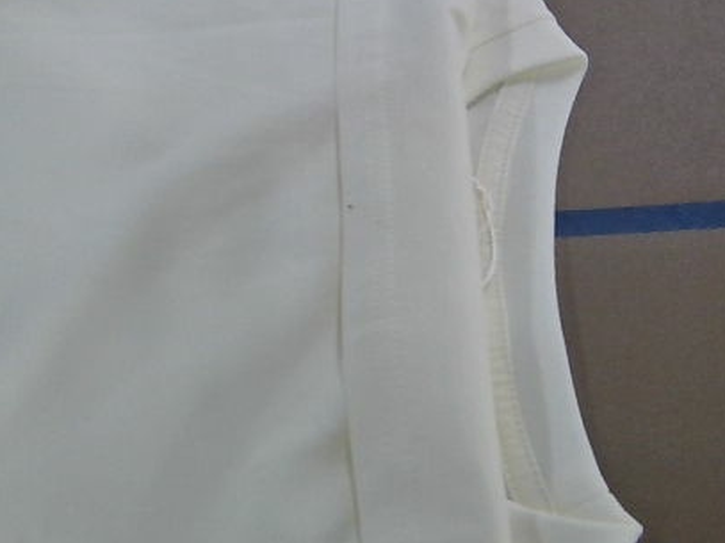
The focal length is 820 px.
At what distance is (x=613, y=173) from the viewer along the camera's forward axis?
289mm

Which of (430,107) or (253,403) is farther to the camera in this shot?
(430,107)

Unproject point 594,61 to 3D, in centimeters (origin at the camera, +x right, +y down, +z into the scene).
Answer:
(8.7, -7.9, 30.7)

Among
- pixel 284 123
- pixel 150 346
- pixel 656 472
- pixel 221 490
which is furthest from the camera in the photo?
pixel 284 123

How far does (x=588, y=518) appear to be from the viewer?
24.9 centimetres

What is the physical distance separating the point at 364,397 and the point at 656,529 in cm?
9.7

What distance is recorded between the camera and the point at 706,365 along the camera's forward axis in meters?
0.260

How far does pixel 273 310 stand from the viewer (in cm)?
28.8

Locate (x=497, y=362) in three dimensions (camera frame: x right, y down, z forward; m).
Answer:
(0.044, 0.030, 0.270)

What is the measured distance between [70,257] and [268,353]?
0.090 meters

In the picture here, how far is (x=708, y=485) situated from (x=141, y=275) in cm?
20.4

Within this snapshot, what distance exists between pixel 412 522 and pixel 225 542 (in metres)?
0.061

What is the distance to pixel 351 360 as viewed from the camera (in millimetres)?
276

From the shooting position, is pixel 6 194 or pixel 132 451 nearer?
pixel 132 451

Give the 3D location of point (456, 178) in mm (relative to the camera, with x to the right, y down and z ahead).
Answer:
(33, -33, 288)

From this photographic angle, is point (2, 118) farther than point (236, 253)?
Yes

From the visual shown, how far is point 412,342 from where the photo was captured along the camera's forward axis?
274mm

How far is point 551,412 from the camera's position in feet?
0.860

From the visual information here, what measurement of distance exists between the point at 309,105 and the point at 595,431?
16.1cm

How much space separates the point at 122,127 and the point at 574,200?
18.0 centimetres

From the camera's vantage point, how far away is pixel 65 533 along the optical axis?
0.908 feet

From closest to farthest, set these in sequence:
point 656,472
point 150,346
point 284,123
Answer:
point 656,472, point 150,346, point 284,123

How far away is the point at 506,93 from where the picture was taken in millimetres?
303
